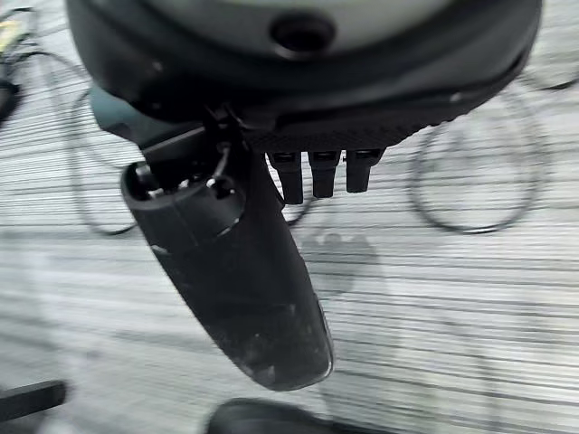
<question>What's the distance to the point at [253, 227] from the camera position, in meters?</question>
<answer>about 0.062m</answer>
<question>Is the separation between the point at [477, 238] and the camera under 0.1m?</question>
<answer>no</answer>
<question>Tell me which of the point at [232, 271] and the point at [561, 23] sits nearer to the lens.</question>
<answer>the point at [232, 271]</answer>
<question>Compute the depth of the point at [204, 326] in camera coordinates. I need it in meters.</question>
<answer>about 0.074m</answer>
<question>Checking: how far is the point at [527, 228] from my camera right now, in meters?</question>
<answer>about 0.202m</answer>
